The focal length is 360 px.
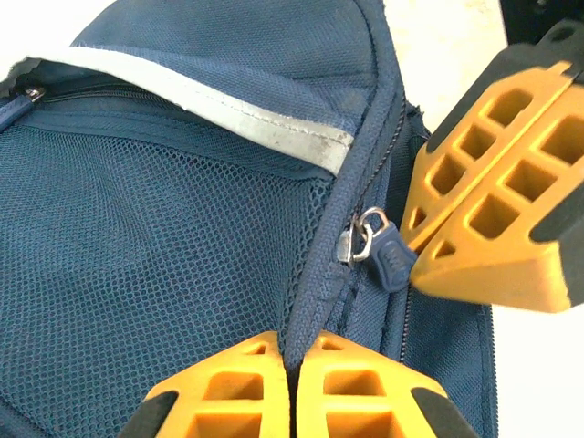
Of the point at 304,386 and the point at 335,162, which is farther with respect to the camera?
the point at 335,162

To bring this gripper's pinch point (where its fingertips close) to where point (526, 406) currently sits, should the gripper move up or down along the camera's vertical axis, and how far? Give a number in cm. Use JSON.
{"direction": "down", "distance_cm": 5.6}

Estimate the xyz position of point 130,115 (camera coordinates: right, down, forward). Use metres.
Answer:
(-0.070, -0.046, 0.158)

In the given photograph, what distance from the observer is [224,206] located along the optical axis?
0.13m

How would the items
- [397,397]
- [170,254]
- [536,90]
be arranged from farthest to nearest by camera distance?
[170,254], [536,90], [397,397]

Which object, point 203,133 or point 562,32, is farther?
point 203,133

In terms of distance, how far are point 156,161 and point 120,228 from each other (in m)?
0.03

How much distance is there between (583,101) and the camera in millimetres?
81

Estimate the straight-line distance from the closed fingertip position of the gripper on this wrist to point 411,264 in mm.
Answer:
42

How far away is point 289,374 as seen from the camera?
70 mm

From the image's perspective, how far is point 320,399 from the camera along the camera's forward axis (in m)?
0.06

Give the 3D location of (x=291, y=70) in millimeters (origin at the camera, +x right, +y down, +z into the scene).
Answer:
(1, -48, 116)

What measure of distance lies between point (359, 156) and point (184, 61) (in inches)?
3.19

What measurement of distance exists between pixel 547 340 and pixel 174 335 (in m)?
0.19

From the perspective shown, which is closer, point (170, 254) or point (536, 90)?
point (536, 90)

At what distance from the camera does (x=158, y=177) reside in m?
0.14

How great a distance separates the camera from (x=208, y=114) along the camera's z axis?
12.2cm

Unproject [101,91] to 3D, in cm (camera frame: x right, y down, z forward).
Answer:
(-8.9, -6.0, 16.8)

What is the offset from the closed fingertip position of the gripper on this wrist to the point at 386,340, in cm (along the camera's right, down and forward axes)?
(3.0, 0.5, 2.3)

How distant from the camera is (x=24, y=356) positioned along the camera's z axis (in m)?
0.12

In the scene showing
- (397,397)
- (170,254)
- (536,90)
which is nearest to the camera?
(397,397)

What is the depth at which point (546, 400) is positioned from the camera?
0.562ft

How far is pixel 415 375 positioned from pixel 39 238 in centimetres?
15.3

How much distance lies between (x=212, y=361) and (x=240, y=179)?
69 millimetres

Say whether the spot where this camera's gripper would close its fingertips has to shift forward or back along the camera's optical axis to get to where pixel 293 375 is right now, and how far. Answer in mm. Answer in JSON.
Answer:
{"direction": "back", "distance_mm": 23}

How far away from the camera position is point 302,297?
0.08 metres

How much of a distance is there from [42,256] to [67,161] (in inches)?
1.97
